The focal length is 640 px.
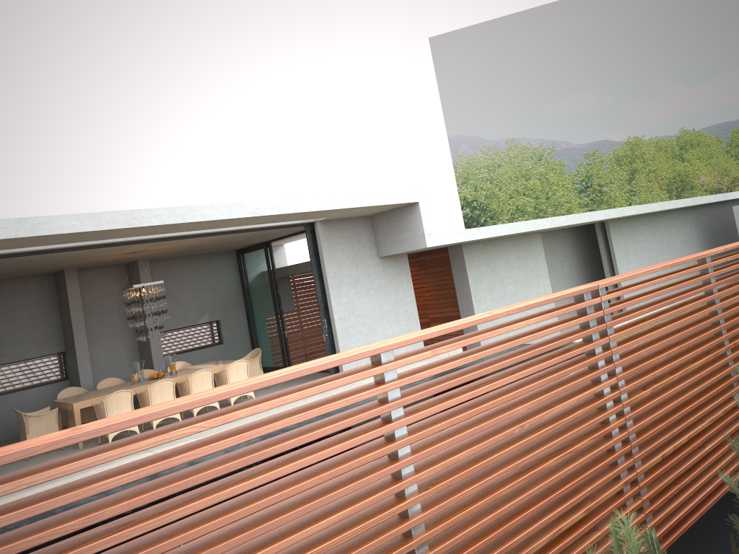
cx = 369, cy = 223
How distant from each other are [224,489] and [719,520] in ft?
21.5

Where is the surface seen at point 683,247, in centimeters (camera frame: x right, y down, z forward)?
(1143, 86, 2320)

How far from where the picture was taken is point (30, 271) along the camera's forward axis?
1264 cm

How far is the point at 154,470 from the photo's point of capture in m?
2.15

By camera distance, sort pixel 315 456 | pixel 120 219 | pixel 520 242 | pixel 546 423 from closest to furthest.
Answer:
pixel 315 456 → pixel 546 423 → pixel 120 219 → pixel 520 242

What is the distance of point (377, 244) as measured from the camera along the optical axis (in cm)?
1368

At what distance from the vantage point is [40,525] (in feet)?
6.51

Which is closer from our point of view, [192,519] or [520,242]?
[192,519]

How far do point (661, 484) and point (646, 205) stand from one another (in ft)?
52.3

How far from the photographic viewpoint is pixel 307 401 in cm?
1140

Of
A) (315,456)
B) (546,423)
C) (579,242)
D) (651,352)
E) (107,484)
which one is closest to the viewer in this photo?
(107,484)

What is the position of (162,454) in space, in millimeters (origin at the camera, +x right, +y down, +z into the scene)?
(-737, 822, 2266)

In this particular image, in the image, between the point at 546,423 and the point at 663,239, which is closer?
the point at 546,423

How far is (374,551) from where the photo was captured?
2764 mm

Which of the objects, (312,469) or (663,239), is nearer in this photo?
(312,469)

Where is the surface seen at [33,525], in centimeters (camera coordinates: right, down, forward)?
(-105, 95, 200)

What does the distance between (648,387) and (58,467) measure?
375cm

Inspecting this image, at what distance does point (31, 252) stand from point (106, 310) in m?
5.33

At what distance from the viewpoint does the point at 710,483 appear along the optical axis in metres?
4.67

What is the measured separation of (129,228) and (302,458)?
7167mm

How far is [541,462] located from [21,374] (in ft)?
42.7

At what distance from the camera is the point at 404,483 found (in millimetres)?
2816

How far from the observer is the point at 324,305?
12.8m
